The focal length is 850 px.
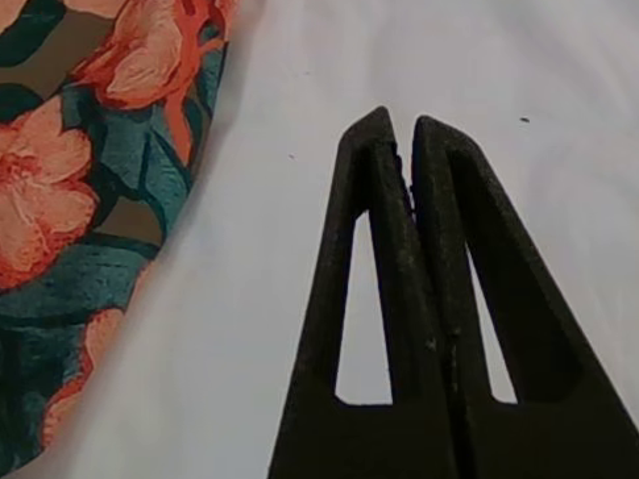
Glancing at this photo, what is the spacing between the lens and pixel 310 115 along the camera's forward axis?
34.4 centimetres

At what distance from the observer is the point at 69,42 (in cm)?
35.6

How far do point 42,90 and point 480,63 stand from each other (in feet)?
0.601

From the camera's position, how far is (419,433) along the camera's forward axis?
0.077 m

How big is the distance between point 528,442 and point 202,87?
0.274 meters

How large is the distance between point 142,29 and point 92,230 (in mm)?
88

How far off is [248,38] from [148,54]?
5.5 centimetres

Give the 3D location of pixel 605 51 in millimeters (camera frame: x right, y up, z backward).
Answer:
(120, 79, -345)

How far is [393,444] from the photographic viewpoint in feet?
0.252

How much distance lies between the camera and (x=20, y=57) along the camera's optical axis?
1.166 feet

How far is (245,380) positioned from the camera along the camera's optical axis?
11.43 inches

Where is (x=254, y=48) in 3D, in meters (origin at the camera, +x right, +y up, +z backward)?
(-0.029, 0.084, -0.364)

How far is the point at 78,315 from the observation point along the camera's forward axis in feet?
0.948

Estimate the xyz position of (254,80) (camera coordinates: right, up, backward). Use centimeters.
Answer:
(-2.8, 6.8, -35.5)

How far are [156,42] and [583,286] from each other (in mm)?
186

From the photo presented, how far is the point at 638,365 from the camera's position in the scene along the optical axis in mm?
280

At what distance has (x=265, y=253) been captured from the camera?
0.313 m
